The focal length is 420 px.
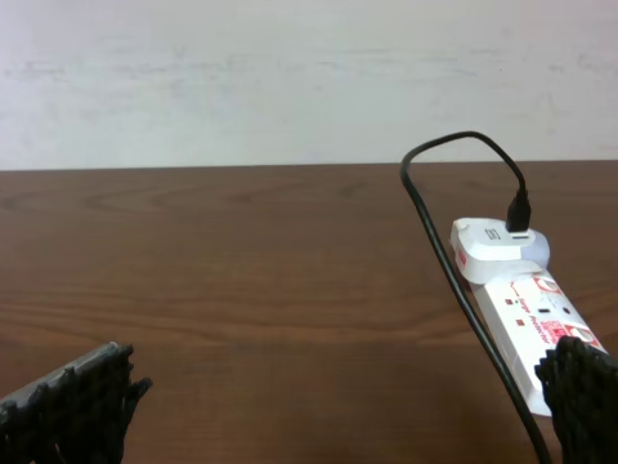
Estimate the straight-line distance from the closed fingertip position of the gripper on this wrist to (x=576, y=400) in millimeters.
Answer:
50

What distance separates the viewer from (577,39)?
510mm

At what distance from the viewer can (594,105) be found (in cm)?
55.4

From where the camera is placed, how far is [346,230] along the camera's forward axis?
1.490 ft

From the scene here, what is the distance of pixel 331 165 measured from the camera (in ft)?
2.00

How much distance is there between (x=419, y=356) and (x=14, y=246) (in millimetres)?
451

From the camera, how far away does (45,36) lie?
54.8cm

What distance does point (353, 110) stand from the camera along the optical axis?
57.7 cm

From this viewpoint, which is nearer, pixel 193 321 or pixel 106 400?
pixel 106 400

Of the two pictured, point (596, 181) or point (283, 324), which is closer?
point (283, 324)

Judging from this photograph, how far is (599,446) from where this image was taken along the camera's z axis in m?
0.07

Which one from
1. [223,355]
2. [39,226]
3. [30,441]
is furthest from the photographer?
[39,226]

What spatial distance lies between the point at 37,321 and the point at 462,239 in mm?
370

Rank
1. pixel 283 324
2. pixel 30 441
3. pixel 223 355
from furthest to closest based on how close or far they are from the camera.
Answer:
1. pixel 283 324
2. pixel 223 355
3. pixel 30 441

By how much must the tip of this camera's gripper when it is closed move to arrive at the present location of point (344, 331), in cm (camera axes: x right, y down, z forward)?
(2.4, 4.4, 23.3)

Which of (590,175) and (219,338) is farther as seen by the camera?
(590,175)

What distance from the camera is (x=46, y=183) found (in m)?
0.63

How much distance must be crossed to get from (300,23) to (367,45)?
0.09m

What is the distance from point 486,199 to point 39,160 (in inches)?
25.08

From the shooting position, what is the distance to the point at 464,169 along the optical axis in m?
0.56

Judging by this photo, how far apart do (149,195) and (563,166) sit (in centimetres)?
58.0

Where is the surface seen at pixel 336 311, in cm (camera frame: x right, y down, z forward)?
(2.4, 6.6, 34.8)

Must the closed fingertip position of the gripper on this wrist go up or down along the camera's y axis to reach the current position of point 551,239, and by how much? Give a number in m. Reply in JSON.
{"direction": "up", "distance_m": 0.027}

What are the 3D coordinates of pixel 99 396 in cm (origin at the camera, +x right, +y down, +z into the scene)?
(-4.2, 3.3, 8.7)

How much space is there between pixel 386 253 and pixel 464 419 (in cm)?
18.4

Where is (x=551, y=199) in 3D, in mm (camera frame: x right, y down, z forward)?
(302, -41, 503)

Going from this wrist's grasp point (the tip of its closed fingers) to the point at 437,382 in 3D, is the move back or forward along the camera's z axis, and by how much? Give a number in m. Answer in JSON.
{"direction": "forward", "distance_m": 0.186}
